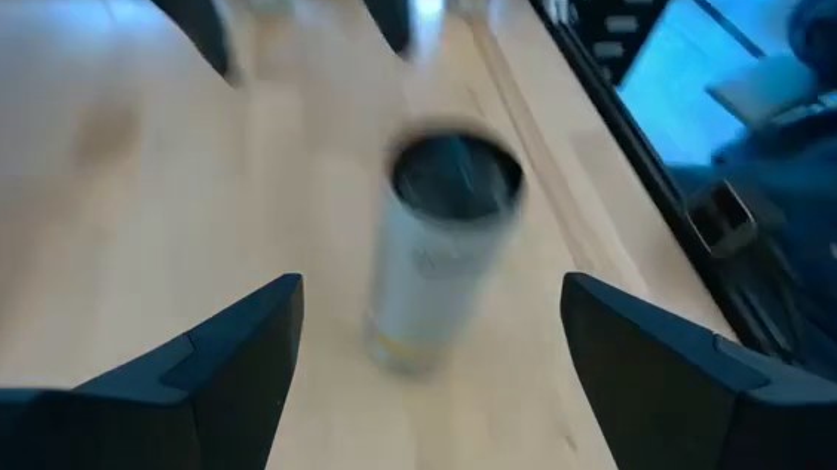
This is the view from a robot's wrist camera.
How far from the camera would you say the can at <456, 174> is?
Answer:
20.4 centimetres
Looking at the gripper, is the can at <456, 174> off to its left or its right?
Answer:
right
